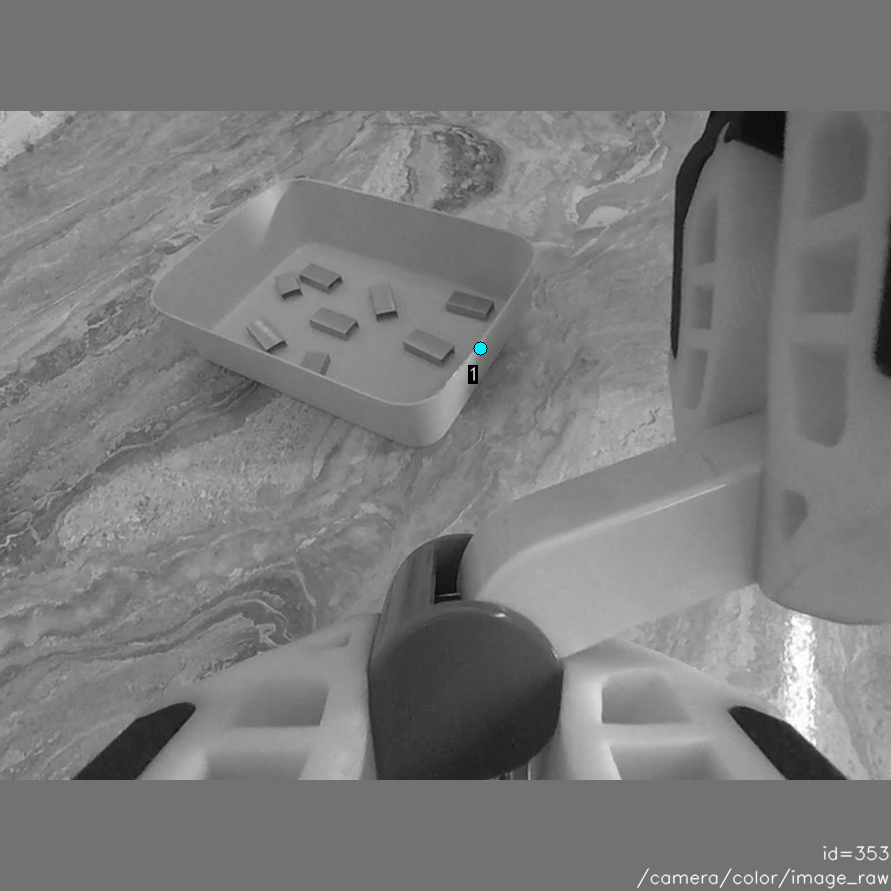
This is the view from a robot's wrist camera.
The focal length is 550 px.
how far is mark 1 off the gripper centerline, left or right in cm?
Right: 1.0 cm.
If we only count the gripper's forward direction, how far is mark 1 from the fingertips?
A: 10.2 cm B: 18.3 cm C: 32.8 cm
B
